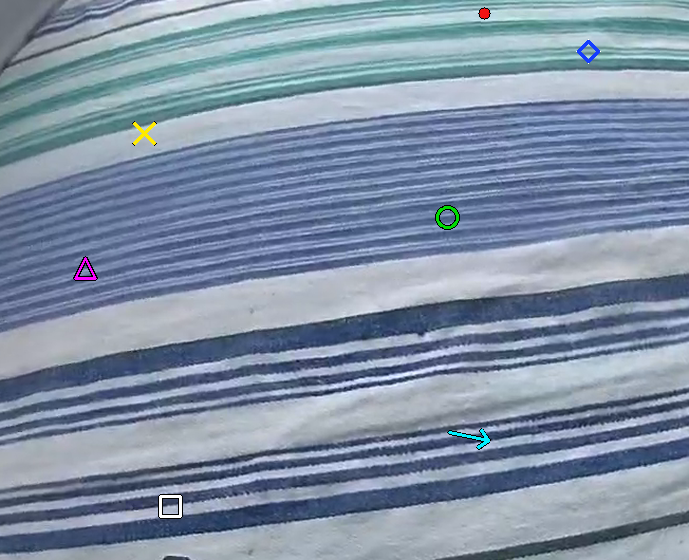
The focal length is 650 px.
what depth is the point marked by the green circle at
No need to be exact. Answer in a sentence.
In this image, the depth of the point marked by the green circle is roughly 17 cm.
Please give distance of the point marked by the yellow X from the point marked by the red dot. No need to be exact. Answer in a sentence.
From the point marked by the yellow X to the point marked by the red dot it is 12 cm.
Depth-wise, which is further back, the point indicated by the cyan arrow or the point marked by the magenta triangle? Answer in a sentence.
Given the point indicated by the cyan arrow and the point marked by the magenta triangle, the farther one from the lens is the point marked by the magenta triangle.
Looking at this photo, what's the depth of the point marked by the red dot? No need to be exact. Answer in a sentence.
From the viewpoint of this photo, the point marked by the red dot is 21 cm away.
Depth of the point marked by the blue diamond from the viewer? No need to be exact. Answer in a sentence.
The camera sees the point marked by the blue diamond at a depth of 20 cm.
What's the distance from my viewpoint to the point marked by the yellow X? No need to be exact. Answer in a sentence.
Looking through the camera, the point marked by the yellow X is about 20 cm away.
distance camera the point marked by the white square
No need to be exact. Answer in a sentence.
The point marked by the white square has a depth from the camera of 13 cm.
